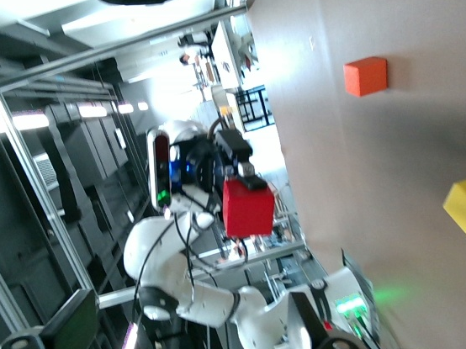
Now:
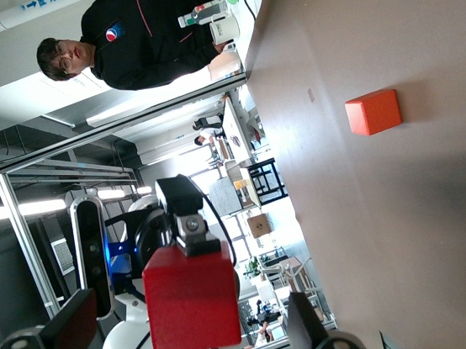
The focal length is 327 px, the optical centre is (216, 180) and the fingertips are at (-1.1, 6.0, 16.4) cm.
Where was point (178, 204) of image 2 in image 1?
[239, 154]
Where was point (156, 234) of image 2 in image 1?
[208, 162]
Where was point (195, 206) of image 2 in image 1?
[247, 155]
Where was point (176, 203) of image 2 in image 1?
[237, 153]
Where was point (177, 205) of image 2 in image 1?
[238, 154]
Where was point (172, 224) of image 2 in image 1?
[233, 165]
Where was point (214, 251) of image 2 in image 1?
[264, 188]
